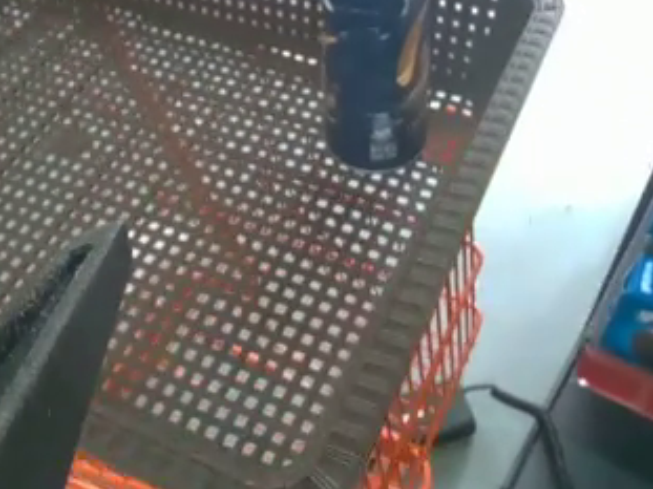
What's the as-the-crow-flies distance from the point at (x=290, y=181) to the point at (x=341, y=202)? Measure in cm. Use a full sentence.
The point at (x=341, y=202) lies at a distance from the point at (x=290, y=181) of about 3.8 centimeters.
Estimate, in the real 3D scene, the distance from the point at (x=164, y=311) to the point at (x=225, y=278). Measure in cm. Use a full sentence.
The distance of the point at (x=164, y=311) from the point at (x=225, y=278) is about 4.0 centimeters.
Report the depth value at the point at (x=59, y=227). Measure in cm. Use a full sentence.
The point at (x=59, y=227) lies at roughly 43.4 centimeters from the camera.
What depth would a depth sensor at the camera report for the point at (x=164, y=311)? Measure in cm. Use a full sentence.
The estimated depth of the point at (x=164, y=311) from the camera is 40.2 centimeters.
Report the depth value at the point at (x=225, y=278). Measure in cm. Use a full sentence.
In this image, the depth of the point at (x=225, y=278) is roughly 41.0 centimeters.
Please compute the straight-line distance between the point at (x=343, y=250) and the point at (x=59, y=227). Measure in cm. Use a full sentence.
The real-world distance between the point at (x=343, y=250) and the point at (x=59, y=227) is approximately 17.9 centimeters.
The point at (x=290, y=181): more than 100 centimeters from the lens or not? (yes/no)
no
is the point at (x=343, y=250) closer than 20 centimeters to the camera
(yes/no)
no
